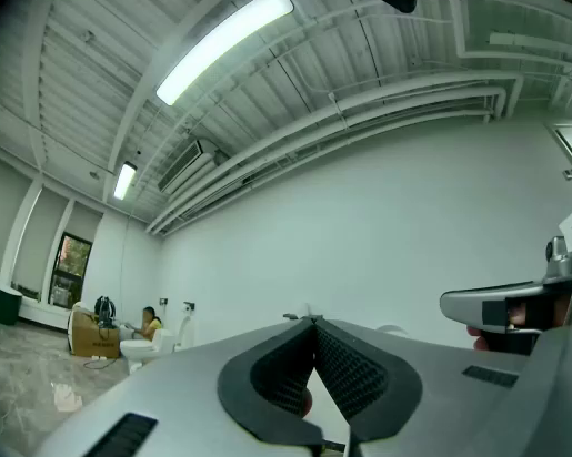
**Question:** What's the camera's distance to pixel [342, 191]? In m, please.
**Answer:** Around 1.499 m.

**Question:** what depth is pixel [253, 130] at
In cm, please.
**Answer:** Around 192.3 cm.

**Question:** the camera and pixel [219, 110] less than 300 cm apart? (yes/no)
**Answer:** Yes.

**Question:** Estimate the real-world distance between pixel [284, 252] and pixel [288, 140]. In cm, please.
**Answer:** Around 134.4 cm.

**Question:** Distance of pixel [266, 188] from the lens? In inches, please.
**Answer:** Around 87.5 in.

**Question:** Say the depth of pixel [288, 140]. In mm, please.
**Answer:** Around 1935 mm.

